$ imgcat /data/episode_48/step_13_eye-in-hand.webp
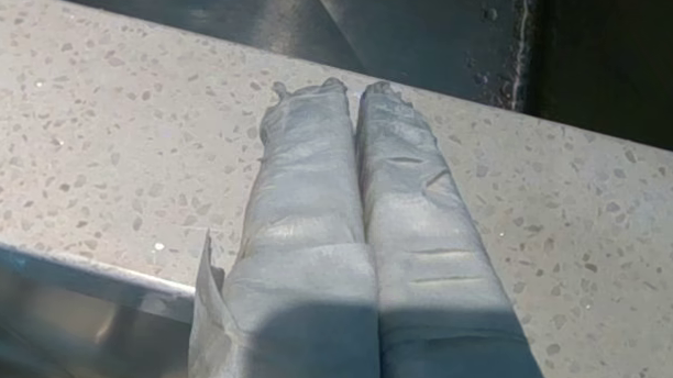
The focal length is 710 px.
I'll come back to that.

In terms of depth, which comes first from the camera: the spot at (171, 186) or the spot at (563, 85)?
the spot at (171, 186)
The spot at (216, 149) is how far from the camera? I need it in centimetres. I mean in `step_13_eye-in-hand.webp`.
24.3 cm
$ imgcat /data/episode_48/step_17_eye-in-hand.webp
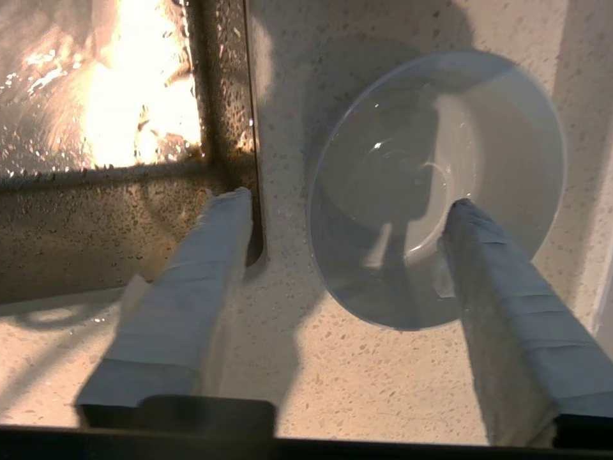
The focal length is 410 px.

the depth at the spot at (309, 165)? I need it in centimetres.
22.1 cm
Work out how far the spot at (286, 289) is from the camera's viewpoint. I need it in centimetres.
23.5 cm
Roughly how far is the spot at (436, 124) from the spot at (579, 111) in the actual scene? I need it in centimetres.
10.1 cm
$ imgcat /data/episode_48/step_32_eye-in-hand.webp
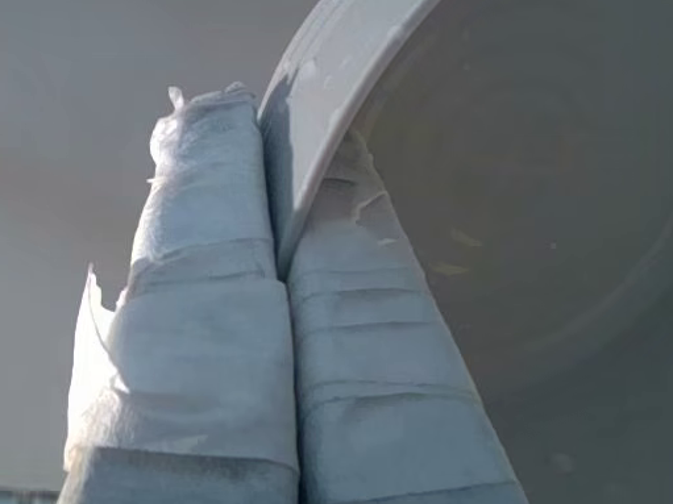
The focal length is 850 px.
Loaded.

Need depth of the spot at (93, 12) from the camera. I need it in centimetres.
53.5 cm
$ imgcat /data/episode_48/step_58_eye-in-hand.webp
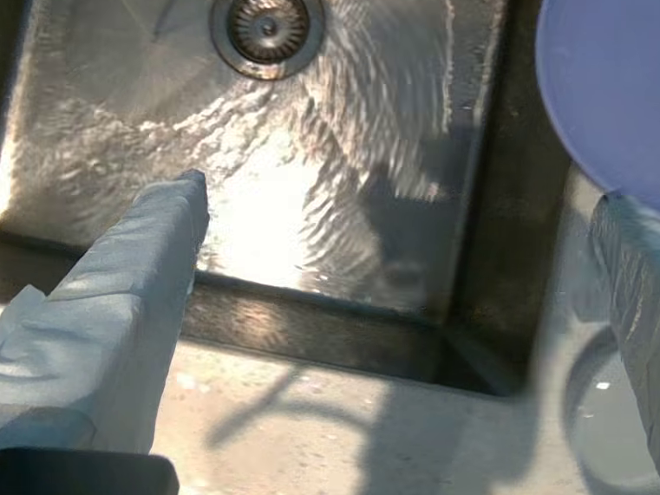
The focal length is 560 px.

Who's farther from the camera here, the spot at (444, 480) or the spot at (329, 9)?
the spot at (329, 9)
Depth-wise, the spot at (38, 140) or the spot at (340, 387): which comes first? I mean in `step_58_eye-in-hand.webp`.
the spot at (340, 387)
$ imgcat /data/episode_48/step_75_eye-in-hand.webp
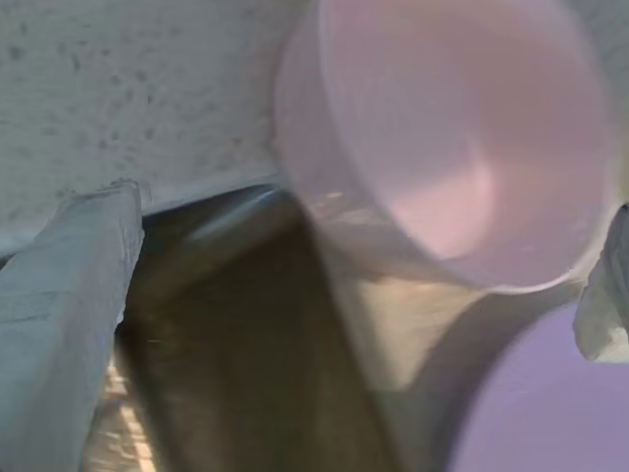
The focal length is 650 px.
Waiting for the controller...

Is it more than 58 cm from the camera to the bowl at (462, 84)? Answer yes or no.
no
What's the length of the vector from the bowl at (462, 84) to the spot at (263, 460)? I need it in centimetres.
19.2 cm
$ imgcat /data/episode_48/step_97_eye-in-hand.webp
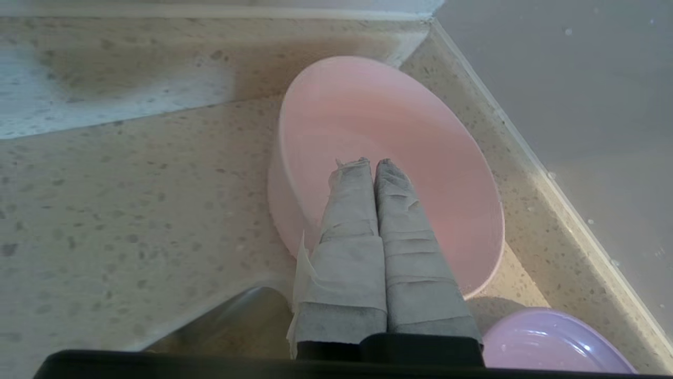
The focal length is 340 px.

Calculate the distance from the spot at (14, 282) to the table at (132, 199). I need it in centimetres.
4.6 cm
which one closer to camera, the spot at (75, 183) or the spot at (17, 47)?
the spot at (17, 47)
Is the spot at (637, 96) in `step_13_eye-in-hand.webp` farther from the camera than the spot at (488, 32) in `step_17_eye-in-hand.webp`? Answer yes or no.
yes
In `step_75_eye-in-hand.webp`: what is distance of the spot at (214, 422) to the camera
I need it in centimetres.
33.6 cm
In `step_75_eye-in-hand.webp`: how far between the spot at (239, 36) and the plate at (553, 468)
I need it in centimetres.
19.5 cm
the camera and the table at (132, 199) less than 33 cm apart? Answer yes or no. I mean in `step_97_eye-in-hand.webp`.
yes
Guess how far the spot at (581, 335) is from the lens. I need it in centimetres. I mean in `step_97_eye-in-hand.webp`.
20.6 cm
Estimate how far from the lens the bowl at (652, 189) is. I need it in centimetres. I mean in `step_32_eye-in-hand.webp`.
18.9 cm
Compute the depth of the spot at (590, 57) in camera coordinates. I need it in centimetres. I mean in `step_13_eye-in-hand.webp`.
44.0 cm
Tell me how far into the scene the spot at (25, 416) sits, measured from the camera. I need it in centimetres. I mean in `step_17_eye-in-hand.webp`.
21.8 cm
